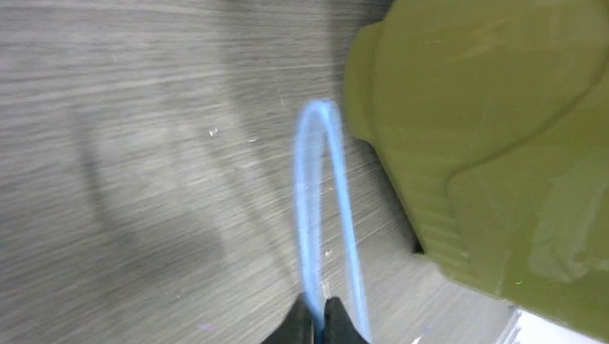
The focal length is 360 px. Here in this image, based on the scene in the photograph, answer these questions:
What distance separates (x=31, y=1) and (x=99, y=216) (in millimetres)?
68

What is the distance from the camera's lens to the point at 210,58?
14.3cm

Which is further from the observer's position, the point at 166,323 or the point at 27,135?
the point at 166,323

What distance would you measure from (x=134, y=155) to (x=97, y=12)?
0.048m

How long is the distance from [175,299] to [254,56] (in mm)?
107

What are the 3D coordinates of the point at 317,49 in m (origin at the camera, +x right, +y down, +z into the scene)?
(0.007, -0.059, 0.173)

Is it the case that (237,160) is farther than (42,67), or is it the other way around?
(237,160)

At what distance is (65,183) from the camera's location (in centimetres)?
12.0

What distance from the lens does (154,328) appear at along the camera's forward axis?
0.144 meters

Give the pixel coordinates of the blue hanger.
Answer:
(304, 192)

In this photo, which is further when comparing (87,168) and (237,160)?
(237,160)

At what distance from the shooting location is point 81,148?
0.400ft

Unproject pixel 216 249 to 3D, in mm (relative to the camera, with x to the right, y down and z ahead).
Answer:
(-38, 34, 156)

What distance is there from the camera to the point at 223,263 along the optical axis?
159 mm

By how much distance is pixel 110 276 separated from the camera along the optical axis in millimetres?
131

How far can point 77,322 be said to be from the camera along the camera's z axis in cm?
12.6

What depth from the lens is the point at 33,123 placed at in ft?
0.371

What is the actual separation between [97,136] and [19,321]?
0.064m
